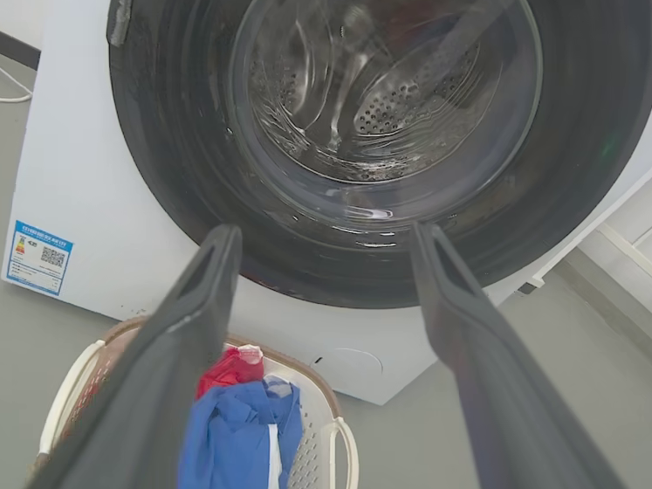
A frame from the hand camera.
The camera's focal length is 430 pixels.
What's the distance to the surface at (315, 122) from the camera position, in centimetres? 47.3 cm.
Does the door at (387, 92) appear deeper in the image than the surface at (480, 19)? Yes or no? Yes.
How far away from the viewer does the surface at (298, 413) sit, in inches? 22.9 in.
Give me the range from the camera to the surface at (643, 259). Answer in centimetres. 168.1 cm.
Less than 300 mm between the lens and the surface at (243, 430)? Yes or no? No.
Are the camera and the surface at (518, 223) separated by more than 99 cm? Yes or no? No.
